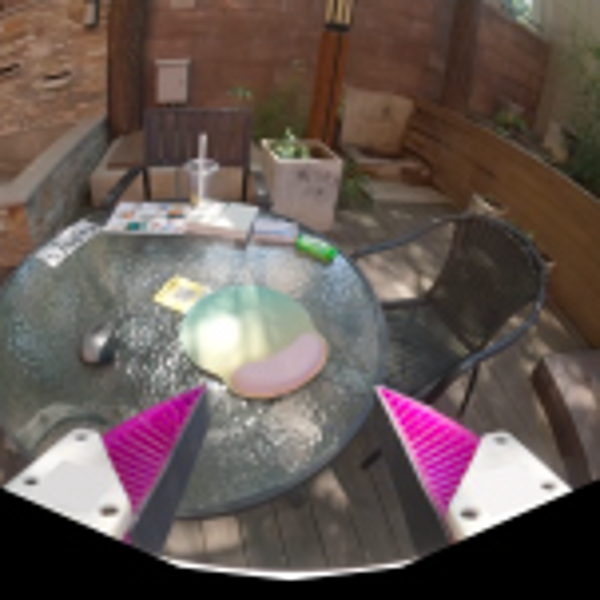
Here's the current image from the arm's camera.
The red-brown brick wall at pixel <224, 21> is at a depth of 2.50 metres.
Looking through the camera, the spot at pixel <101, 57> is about 2.22 metres away.
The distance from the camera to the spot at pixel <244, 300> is 0.64 metres.
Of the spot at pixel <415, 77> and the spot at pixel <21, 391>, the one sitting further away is the spot at pixel <415, 77>.
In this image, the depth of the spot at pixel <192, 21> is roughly 2.42 metres.
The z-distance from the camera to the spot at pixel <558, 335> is 1.83 metres.
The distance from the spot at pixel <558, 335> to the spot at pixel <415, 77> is 3.21 metres.
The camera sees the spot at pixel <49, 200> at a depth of 1.69 metres.
